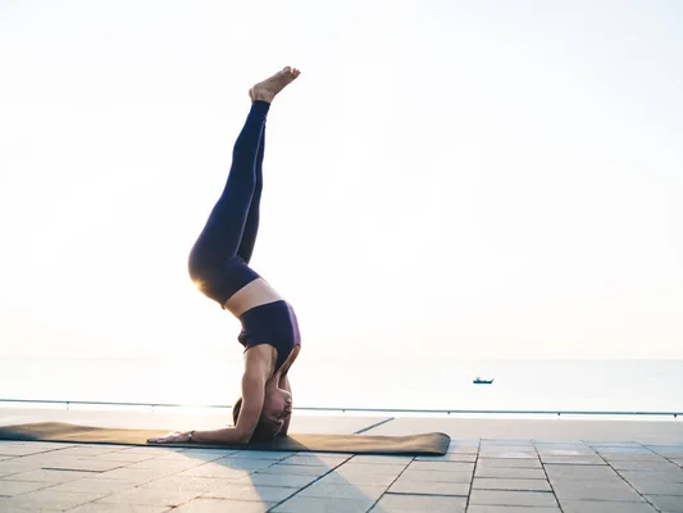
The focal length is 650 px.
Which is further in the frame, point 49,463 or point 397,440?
point 397,440

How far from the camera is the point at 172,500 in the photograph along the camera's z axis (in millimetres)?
2484

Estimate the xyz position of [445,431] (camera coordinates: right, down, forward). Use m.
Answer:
(0.90, 1.52, 5.69)

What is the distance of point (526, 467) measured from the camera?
3452mm

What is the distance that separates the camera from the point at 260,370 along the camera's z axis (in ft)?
14.3

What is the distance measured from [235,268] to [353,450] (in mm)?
1476

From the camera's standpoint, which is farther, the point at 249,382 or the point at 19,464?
the point at 249,382

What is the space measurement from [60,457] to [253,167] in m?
2.17

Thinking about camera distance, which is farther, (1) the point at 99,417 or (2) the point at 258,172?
(1) the point at 99,417

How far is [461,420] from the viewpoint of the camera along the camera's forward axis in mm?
6731

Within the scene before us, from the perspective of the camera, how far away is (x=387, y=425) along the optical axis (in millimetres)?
6393

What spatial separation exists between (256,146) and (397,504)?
2763 mm

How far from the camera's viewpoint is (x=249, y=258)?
15.8 ft

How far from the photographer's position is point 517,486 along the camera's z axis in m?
2.87

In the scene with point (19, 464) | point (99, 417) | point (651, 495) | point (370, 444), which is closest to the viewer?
point (651, 495)

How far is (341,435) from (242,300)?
1300 mm

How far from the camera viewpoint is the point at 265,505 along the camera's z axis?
2407 mm

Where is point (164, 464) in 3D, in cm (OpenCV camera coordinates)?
(-93, 110, 343)

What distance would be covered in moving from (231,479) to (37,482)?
846 millimetres

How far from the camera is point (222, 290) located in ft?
14.9

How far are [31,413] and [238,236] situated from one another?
13.9 feet

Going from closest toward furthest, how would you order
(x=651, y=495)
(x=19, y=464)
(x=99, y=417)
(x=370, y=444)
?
1. (x=651, y=495)
2. (x=19, y=464)
3. (x=370, y=444)
4. (x=99, y=417)

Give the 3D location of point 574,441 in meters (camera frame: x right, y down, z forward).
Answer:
(1.67, 1.33, 4.70)
